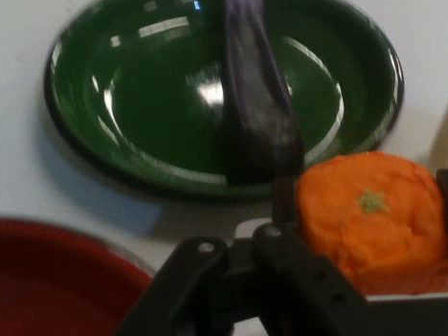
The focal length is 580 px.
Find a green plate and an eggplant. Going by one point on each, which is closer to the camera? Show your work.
Green plate: pixel (134, 94), depth ≈ 38.7 cm
Eggplant: pixel (264, 135), depth ≈ 32.0 cm
Depths: 32.0 < 38.7
Closer: eggplant
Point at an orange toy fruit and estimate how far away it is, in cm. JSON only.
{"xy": [370, 206], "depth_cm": 16.9}
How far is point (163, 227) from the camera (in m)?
0.32
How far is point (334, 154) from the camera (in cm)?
35.3
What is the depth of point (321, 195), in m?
0.17
